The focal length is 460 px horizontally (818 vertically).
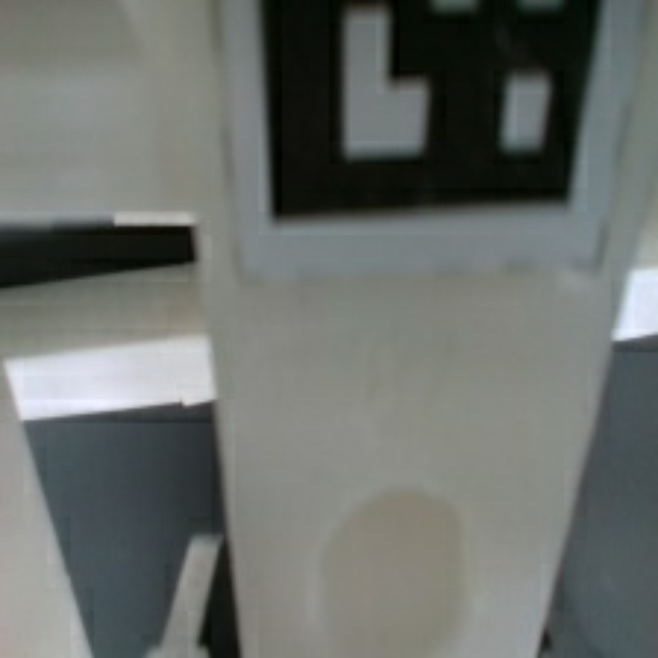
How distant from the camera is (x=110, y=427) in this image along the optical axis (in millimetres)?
251

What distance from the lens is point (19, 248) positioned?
20.7 centimetres

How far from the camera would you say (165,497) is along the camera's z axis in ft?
0.894

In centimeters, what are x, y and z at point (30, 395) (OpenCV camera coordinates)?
(-13.1, 1.7, 20.1)

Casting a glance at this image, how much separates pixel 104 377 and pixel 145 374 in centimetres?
1.7

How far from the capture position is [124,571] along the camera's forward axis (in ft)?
0.981

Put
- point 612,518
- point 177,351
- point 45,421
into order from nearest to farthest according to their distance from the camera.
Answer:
point 177,351 < point 45,421 < point 612,518

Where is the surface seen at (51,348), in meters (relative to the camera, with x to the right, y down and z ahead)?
(-0.119, 0.006, 0.196)

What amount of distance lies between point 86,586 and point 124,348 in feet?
0.530

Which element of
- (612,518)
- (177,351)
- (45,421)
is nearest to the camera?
(177,351)

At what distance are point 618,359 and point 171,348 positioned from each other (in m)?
0.212

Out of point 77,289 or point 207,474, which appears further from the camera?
point 207,474

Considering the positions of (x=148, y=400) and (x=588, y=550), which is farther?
(x=588, y=550)

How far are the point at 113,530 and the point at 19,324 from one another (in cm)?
10.6

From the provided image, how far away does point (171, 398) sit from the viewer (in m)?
0.203

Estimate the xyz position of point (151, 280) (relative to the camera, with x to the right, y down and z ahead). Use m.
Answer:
(-0.081, -0.011, 0.207)

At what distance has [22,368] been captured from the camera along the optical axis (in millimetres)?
197

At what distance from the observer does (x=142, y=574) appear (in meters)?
0.300

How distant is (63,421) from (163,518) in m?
0.064

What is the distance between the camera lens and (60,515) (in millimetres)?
277

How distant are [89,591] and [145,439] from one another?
0.329 feet

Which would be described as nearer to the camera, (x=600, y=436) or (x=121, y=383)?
(x=121, y=383)

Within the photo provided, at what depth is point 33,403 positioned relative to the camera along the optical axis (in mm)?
203
